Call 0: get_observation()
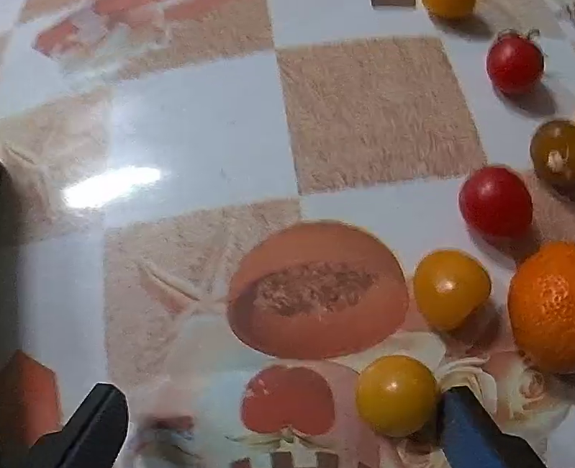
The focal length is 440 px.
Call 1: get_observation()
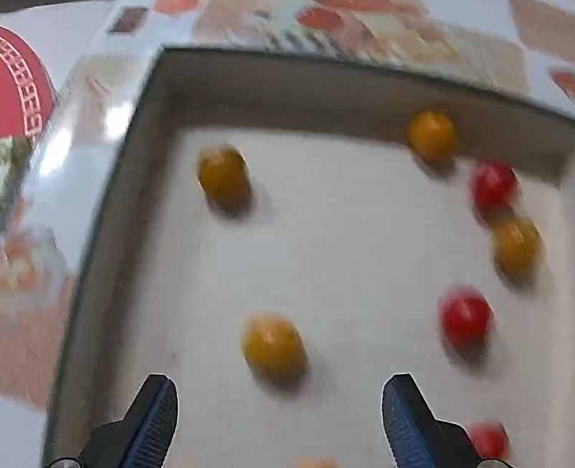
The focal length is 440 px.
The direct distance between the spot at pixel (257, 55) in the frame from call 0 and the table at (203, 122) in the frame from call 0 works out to 4 centimetres.
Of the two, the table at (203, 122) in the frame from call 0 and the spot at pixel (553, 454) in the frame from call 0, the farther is the table at (203, 122) in the frame from call 0.
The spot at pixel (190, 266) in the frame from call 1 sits 18 centimetres from the camera.
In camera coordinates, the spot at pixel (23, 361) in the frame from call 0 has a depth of 13 centimetres.
